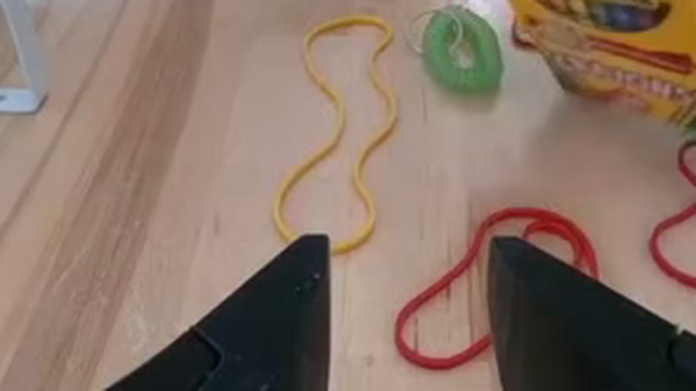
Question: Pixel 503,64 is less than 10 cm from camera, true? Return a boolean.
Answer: false

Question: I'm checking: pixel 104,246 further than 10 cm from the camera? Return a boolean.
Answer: true

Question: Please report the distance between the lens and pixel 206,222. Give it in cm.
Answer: 26.8 cm

